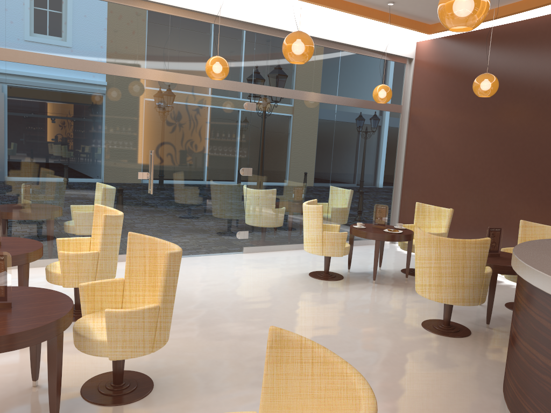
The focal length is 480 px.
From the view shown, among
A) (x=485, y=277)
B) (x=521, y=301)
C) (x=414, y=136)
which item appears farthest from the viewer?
(x=414, y=136)

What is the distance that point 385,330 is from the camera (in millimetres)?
4682

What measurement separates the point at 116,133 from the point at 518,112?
5.78 metres

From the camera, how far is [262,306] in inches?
203

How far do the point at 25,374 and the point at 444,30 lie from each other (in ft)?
25.7

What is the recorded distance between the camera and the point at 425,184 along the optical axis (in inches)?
340

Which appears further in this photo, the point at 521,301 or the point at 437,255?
the point at 437,255

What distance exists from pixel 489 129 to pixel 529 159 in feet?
2.86

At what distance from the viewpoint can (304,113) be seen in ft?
25.7

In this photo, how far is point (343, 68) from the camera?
8110mm

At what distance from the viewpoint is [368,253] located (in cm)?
823

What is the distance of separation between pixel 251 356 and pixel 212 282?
2.10 metres

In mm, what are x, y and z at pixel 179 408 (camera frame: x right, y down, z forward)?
(-615, 1304, 3071)

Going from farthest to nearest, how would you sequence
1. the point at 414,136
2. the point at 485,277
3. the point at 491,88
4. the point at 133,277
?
the point at 414,136 → the point at 491,88 → the point at 485,277 → the point at 133,277

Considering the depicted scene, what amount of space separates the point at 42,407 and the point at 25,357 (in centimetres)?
79

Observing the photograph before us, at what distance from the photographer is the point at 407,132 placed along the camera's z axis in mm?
8987

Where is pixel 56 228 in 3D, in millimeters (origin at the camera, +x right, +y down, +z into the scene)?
(-2801, 286, 6110)

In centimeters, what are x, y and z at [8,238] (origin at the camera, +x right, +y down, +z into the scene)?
(-255, 31, 456)

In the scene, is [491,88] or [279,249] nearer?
[491,88]

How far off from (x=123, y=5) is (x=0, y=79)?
1775 millimetres

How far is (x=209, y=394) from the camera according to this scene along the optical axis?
3.27 metres

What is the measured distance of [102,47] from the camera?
6092 millimetres
